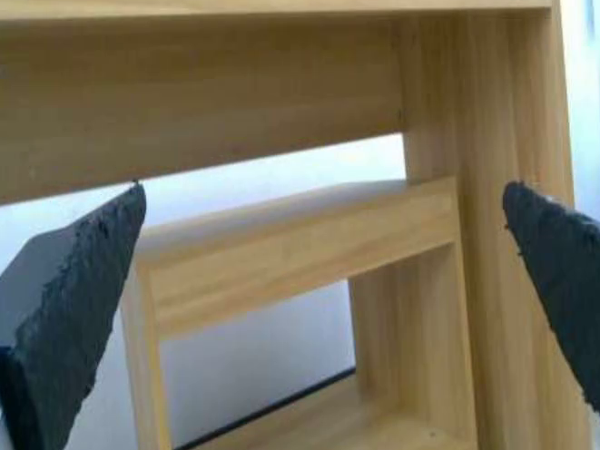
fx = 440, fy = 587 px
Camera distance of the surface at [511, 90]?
75.1 cm.
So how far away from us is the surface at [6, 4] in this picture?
35.7 cm.
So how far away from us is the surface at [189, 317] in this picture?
59.0 cm.
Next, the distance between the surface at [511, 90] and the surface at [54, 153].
76.2 cm.
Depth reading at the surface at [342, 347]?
127.5 cm.
